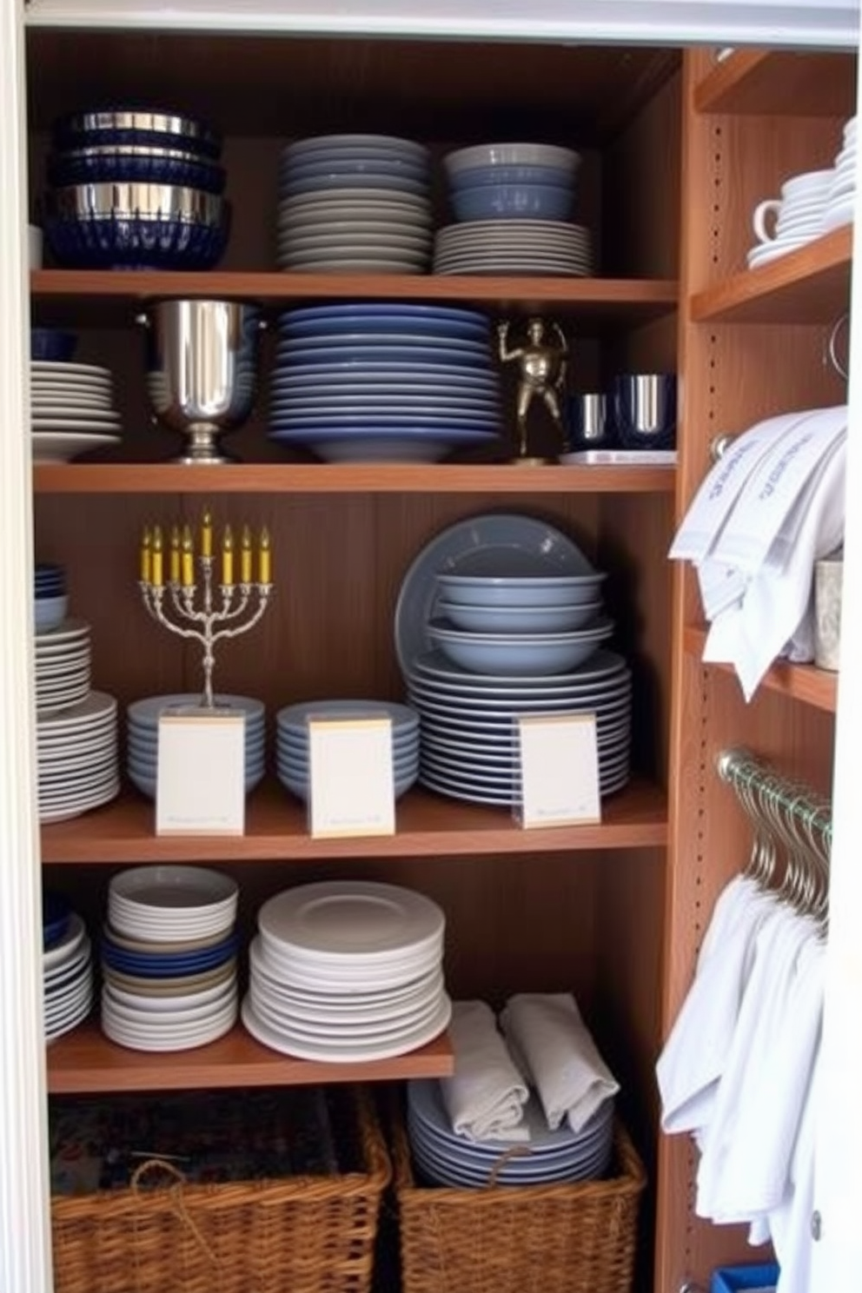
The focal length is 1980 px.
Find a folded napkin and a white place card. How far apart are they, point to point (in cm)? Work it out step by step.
Folded napkin: pixel (559, 1057), depth ~ 245.7 cm
White place card: pixel (201, 773), depth ~ 226.4 cm
Gap in the image plane ~ 55.6 cm
Depth gap = 245.7 - 226.4 = 19.3 cm
Straight-line distance = sqrt(gap in the image plane**2 + depth gap**2) = sqrt(55.6**2 + 19.3**2) = 58.9 cm
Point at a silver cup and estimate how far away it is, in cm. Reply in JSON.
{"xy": [202, 370], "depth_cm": 224.9}
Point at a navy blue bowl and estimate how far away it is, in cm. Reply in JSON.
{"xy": [135, 243], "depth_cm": 223.6}
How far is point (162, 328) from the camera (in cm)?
224.9
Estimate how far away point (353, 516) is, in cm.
262.3
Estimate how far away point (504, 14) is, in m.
1.46
